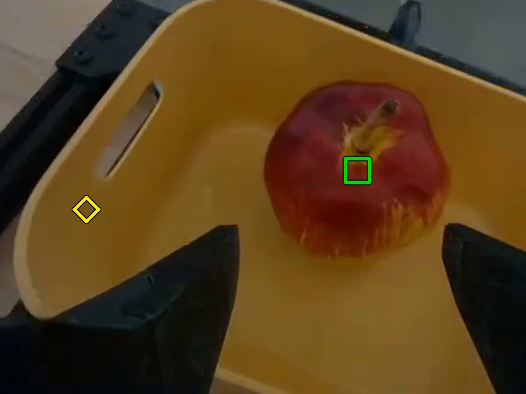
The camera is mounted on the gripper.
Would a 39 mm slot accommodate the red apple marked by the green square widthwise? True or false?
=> False
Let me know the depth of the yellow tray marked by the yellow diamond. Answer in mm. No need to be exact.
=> 144
